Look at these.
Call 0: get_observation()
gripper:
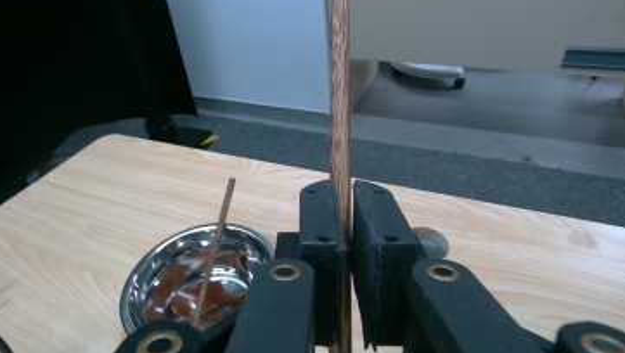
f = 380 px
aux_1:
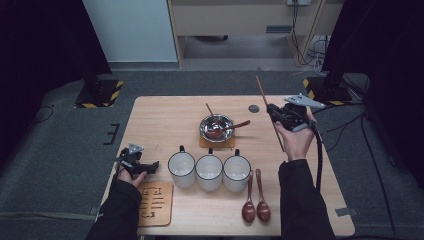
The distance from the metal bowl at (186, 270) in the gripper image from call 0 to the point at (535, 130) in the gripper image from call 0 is 63 in.
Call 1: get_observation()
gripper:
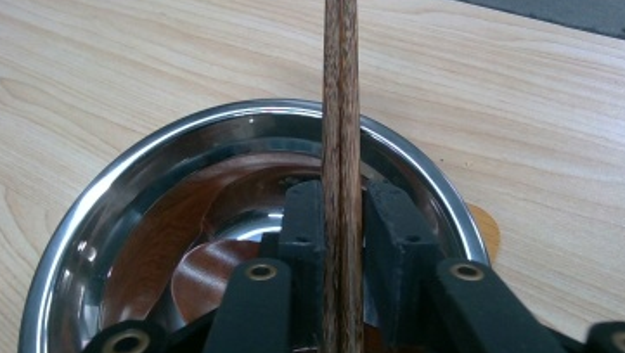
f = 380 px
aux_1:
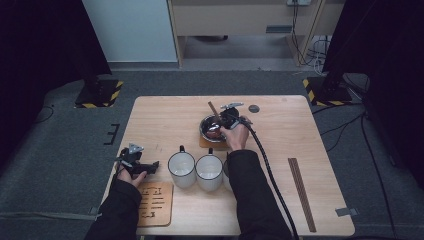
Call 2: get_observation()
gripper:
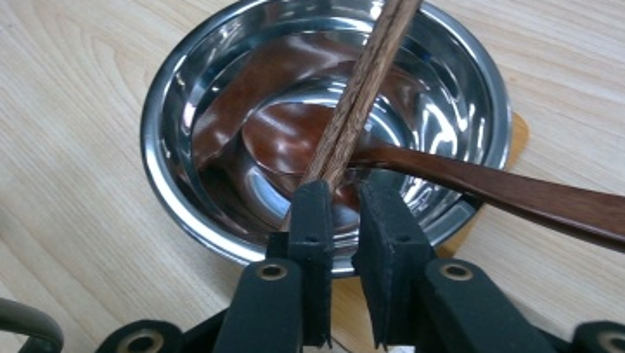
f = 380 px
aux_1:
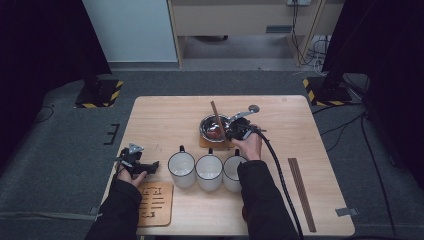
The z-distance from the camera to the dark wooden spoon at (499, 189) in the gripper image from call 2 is 4 in.
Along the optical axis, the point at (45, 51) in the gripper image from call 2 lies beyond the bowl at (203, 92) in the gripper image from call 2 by 3 in.
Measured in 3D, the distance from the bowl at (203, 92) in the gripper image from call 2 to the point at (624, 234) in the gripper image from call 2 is 6 in.
